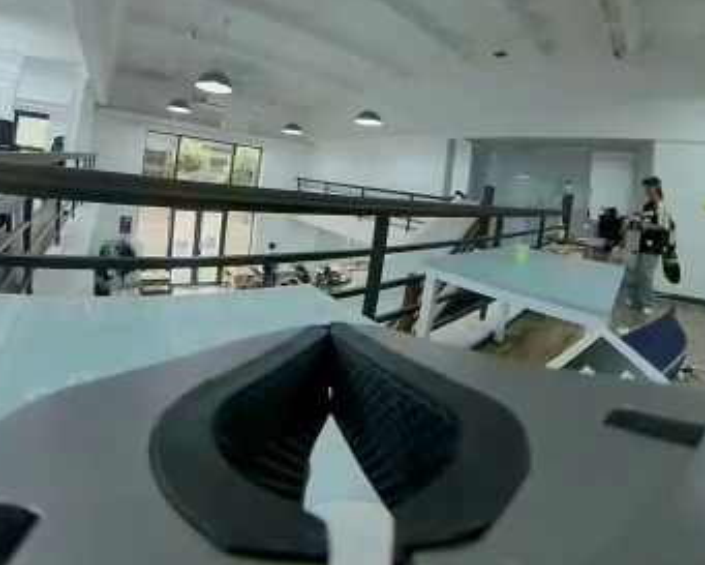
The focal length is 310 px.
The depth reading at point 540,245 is 326 cm.
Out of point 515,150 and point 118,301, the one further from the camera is point 515,150.
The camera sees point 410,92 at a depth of 508 cm.
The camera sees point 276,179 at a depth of 566 cm.
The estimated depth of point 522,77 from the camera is 400 cm.
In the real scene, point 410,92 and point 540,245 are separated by 380 cm, point to point.
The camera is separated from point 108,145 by 421 cm.
